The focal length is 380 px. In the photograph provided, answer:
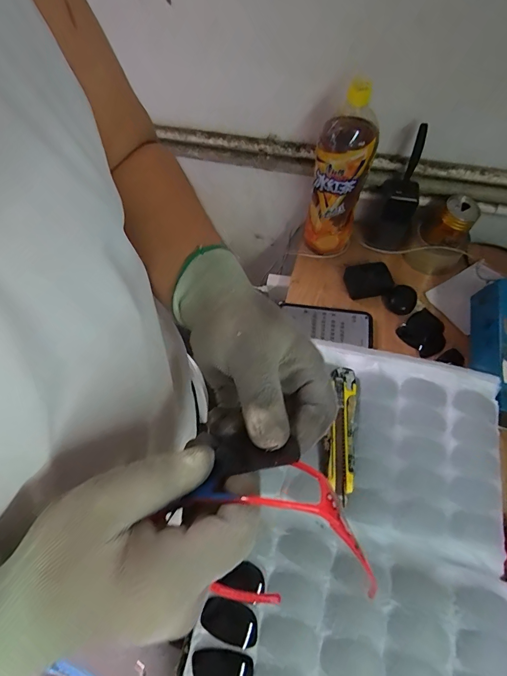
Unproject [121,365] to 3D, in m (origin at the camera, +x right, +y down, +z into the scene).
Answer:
(-0.093, 0.019, 0.266)

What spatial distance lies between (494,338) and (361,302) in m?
0.22

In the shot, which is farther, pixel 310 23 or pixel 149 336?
pixel 310 23

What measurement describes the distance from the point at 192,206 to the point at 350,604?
0.40m

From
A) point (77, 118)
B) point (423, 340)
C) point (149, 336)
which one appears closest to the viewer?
point (77, 118)

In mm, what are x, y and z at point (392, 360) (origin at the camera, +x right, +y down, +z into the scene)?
(177, 29, 480)

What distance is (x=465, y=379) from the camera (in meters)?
0.47

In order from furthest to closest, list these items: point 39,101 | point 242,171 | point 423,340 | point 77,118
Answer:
1. point 242,171
2. point 423,340
3. point 77,118
4. point 39,101

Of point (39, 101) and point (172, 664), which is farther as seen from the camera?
point (172, 664)

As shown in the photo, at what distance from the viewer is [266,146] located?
65.3 cm

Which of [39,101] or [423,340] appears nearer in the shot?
[39,101]

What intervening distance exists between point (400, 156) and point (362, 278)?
0.686 ft

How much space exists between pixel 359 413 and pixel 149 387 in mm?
270

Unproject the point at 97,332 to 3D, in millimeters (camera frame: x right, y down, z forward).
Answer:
(-102, -4, 246)

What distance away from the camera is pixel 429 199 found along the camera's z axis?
67.2 cm

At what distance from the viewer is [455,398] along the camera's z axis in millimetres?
462

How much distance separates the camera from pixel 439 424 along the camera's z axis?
0.45 meters

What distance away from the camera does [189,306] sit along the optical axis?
0.28m

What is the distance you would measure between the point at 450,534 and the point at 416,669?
0.412 feet

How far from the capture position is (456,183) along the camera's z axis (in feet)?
2.08

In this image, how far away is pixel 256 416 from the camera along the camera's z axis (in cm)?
21.0

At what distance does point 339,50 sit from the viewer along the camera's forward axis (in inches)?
19.41

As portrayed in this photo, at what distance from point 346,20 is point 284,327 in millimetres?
418
